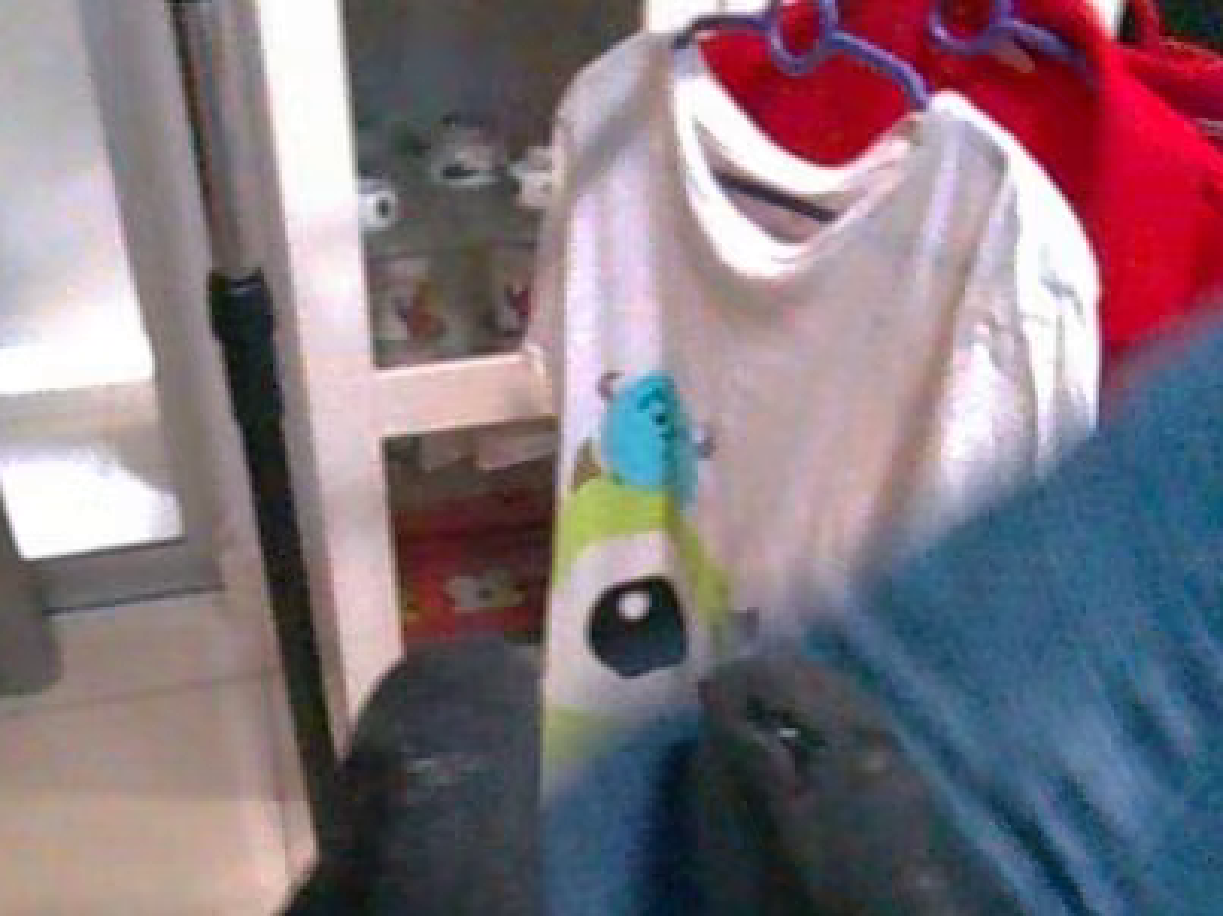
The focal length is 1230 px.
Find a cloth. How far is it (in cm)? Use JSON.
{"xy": [796, 392], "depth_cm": 67.4}
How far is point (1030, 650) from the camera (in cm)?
10.6
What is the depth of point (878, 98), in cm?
59.7
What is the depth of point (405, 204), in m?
1.050
